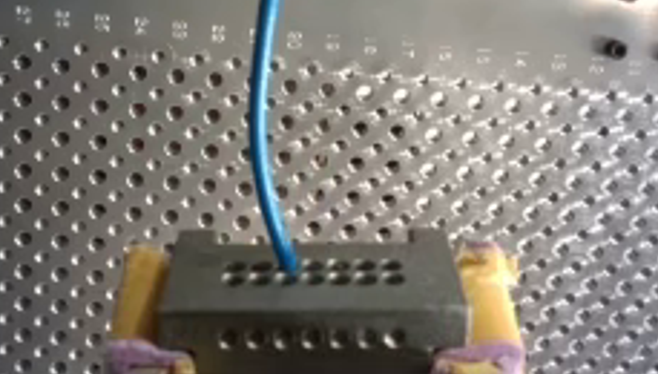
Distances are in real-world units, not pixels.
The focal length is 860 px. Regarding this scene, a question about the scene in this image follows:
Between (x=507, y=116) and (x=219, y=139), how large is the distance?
0.158m

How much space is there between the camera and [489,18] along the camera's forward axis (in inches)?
17.96

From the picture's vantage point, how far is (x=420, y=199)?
491mm

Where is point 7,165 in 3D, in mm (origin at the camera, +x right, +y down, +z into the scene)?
(-176, -12, 469)

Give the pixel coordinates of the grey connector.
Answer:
[311, 306]

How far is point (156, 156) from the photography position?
0.472 m

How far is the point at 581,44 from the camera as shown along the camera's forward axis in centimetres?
46.3

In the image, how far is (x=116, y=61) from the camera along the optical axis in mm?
454

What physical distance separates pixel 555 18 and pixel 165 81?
0.210 meters

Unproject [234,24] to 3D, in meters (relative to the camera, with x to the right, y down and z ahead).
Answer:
(-0.050, -0.085, 0.450)

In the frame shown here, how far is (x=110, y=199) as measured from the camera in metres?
0.479

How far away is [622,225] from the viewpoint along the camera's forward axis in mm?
501

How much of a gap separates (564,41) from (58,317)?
323 millimetres

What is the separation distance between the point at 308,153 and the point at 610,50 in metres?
0.170

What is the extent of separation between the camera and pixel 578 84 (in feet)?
1.544
